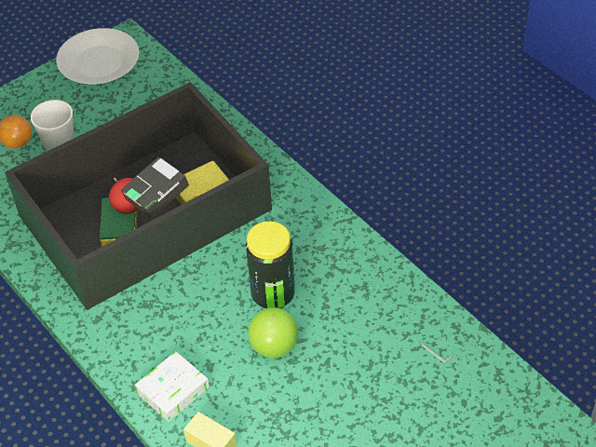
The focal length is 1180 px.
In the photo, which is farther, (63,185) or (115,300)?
(63,185)

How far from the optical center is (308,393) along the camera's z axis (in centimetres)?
188.5

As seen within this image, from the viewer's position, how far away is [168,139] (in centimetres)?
223.2

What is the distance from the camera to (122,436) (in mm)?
2719

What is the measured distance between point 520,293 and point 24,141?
132.9 cm

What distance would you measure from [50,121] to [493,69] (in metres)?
1.636

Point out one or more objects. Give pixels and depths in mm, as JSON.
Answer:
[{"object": "box", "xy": [155, 187], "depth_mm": 2017}, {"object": "block", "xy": [208, 433], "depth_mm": 1802}]

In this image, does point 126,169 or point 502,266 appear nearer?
point 126,169

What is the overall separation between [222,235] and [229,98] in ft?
4.541

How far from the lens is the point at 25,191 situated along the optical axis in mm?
2022

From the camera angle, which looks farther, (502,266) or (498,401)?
(502,266)

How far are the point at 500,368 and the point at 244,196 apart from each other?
0.530m

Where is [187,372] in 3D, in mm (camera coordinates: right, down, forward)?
(-177, 238, 1887)

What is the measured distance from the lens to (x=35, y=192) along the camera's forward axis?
6.936 feet

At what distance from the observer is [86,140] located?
6.905 feet

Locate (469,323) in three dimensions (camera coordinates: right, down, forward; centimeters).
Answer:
(28.6, 16.7, 196.2)

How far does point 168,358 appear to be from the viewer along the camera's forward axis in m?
1.904

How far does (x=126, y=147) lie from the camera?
2179 mm
